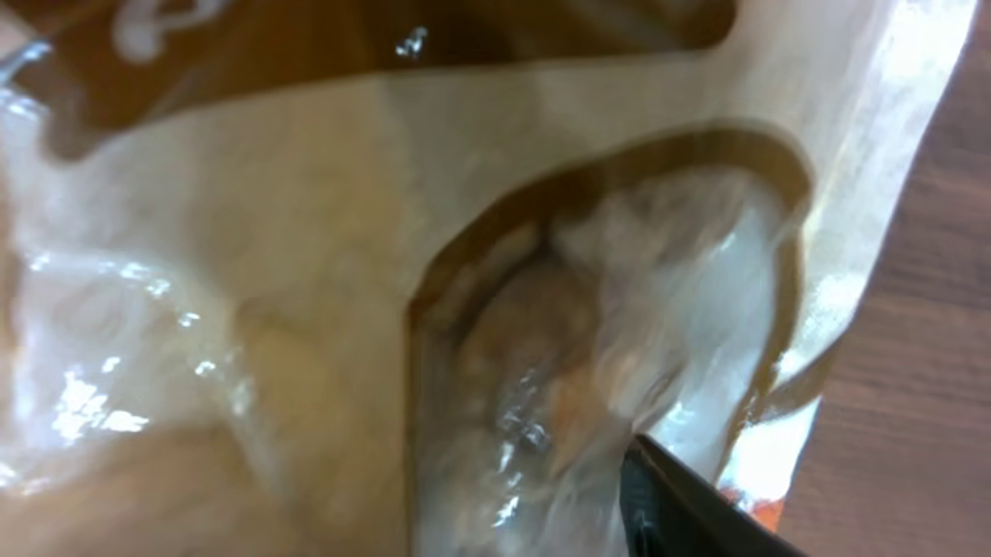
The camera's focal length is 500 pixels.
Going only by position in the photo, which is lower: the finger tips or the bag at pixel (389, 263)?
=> the finger tips
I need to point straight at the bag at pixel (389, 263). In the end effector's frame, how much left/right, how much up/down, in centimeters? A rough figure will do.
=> 2 centimeters to the left and 3 centimeters up
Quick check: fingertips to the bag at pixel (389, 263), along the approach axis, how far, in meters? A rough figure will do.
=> 0.02 meters
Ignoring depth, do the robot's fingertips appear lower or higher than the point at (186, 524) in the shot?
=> higher
